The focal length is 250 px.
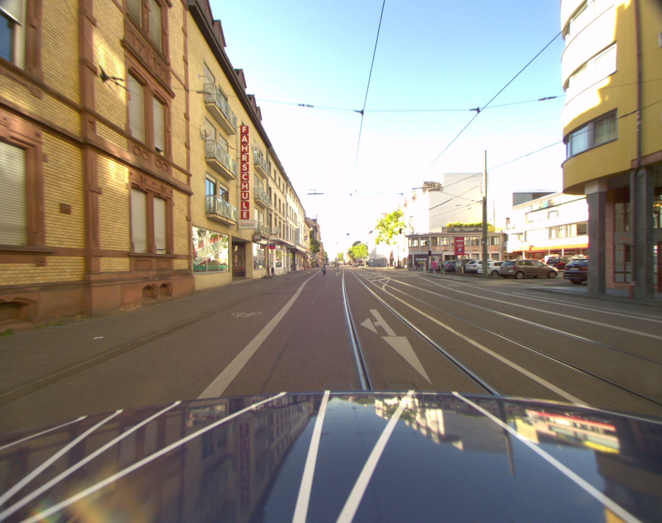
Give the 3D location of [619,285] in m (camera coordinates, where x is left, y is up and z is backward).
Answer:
(-14.43, -1.22, -12.65)

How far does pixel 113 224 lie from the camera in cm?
717

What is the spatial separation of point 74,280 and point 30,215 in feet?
5.55

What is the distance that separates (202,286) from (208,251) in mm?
1961

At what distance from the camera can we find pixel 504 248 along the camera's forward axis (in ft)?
145

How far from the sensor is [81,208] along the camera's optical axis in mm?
6329

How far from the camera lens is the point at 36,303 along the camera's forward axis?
5.25m

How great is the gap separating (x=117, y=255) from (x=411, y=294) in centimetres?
1215

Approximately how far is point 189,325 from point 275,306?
11.7ft

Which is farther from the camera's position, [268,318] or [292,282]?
[292,282]

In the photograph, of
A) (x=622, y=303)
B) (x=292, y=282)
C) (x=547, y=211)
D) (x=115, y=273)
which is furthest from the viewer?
(x=547, y=211)

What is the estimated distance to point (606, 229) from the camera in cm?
1108

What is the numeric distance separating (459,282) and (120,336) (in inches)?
837

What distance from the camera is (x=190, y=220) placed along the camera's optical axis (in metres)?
11.0

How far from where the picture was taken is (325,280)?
2392cm

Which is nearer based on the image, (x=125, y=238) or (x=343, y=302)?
(x=125, y=238)

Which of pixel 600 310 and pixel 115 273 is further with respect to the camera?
pixel 600 310

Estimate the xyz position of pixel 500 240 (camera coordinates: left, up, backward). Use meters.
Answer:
(-29.65, 3.62, -44.20)

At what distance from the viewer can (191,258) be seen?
439 inches

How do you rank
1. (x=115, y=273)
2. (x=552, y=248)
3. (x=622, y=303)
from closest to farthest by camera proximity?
1. (x=115, y=273)
2. (x=622, y=303)
3. (x=552, y=248)

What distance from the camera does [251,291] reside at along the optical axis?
14186 millimetres

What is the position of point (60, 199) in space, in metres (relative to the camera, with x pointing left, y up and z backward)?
(6.50, 1.48, -5.91)

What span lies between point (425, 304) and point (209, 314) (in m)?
8.07
